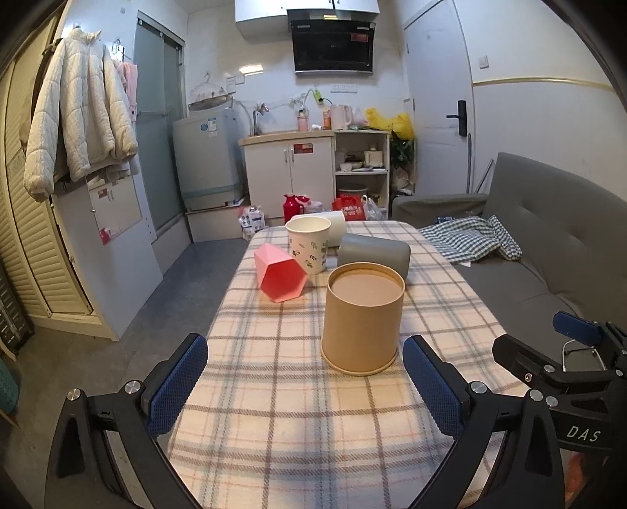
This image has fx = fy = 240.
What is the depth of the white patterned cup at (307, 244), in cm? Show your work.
Actual size ≈ 6.3 cm
Edge pixels: (288, 242), (327, 247)
Size in the image = √((327 − 288)² + (247 − 242)²) = 39 px
Distance = focal length × actual size / size in the image = 240 × 6.3 / 39 = 38.8 cm
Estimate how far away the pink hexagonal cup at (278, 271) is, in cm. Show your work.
Actual size ≈ 6.1 cm
Edge pixels: (261, 290), (292, 257)
Size in the image = √((292 − 261)² + (290 − 257)²) = 45 px
Distance = focal length × actual size / size in the image = 240 × 6.1 / 45 = 32.5 cm
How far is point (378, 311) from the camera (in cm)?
19.1
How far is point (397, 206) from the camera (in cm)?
104.2
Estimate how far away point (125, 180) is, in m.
1.05
